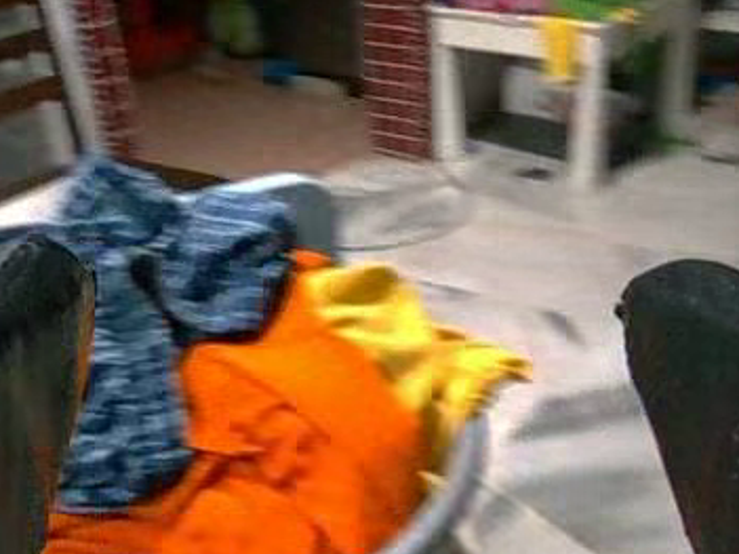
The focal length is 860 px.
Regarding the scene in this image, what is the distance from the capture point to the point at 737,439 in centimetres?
8.1

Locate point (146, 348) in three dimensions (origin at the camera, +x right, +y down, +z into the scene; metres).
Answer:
(-0.134, 0.043, 0.500)

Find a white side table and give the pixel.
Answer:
[588,121]

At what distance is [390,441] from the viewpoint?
1.571ft

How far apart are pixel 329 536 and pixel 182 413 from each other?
113 mm

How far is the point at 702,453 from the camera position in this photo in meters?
0.09

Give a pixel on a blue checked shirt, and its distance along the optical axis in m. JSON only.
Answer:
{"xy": [152, 289], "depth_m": 0.519}

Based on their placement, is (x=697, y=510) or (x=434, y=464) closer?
(x=697, y=510)

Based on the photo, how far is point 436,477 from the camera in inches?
19.44

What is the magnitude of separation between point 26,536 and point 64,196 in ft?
1.89

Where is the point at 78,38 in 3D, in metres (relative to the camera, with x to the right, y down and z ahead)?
(-0.497, -0.406, 1.412)

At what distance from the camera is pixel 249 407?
482mm

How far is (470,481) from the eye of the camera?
1.533 feet

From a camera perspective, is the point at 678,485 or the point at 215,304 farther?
the point at 215,304

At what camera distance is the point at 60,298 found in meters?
0.09

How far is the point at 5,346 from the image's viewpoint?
7.3 centimetres

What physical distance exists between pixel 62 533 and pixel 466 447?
0.24 m

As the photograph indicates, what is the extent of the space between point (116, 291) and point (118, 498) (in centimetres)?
12.2

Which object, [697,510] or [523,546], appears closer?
[697,510]
